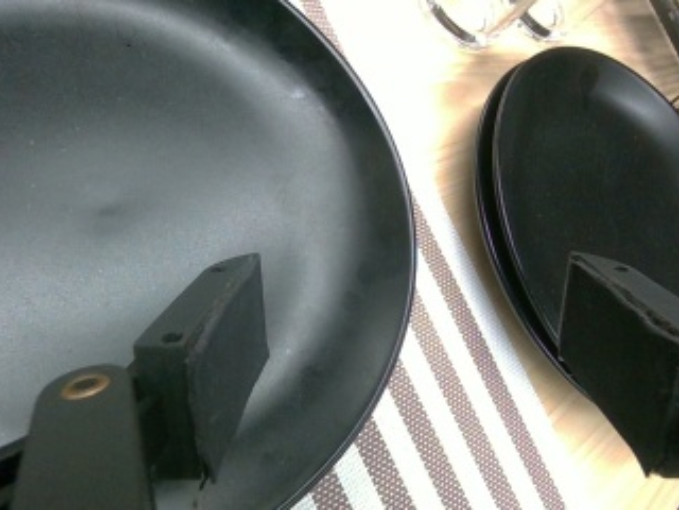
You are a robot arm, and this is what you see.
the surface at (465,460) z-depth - 19 cm
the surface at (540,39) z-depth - 30 cm
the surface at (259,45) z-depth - 19 cm
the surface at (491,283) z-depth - 22 cm
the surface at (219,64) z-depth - 19 cm
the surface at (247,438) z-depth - 15 cm
